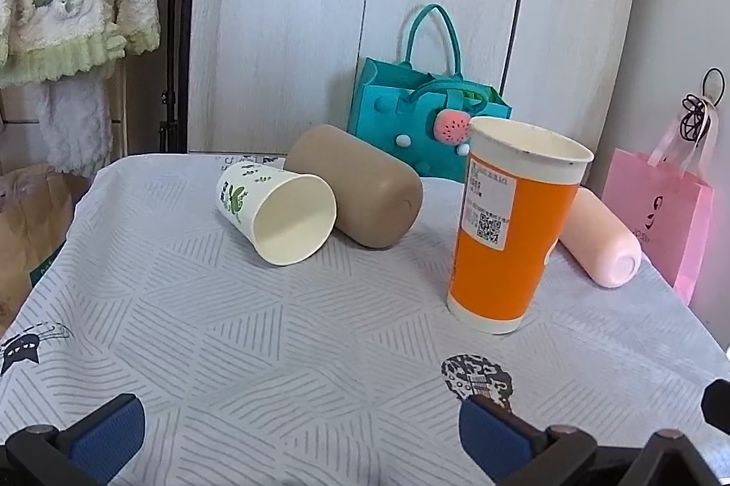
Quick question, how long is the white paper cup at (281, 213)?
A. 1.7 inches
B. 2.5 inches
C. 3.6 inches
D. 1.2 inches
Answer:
C.
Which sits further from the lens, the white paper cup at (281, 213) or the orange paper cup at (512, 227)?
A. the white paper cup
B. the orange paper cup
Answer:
A.
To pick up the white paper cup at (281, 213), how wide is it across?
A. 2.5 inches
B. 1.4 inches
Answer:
A.
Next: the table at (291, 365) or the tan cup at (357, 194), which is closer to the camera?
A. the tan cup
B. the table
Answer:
B.
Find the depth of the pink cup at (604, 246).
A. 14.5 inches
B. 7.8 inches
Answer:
A.
